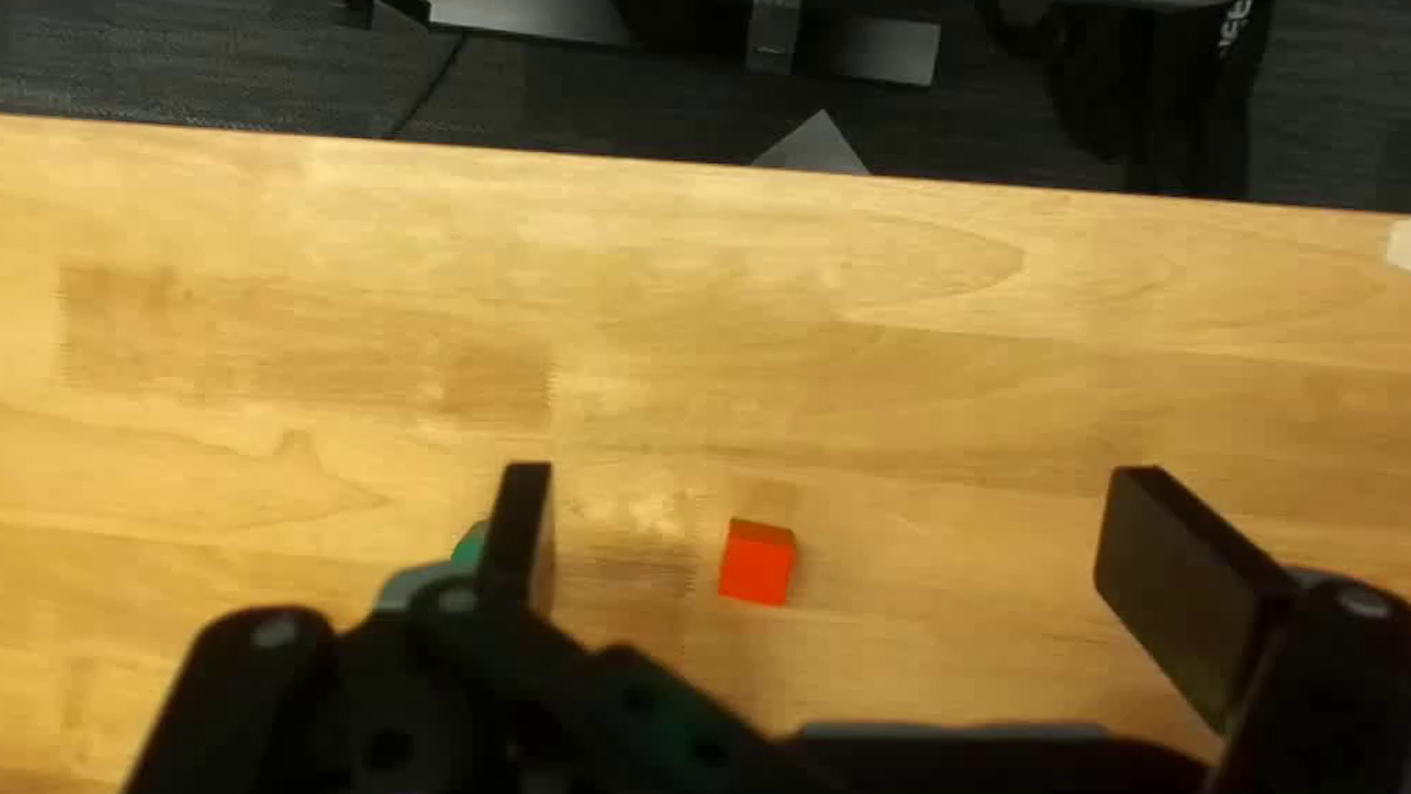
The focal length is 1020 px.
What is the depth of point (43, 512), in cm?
58.0
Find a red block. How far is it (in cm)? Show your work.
Pixel: (759, 563)
Edges: (749, 604), (765, 523)
Apparent span = √((765 − 749)² + (604 − 523)²) = 83 px
Real span ≈ 4.0 cm
Depth = focal length × real span / apparent span = 1020 × 4.0 / 83 = 49.2 cm
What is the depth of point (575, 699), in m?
0.091
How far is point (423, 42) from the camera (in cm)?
134.2
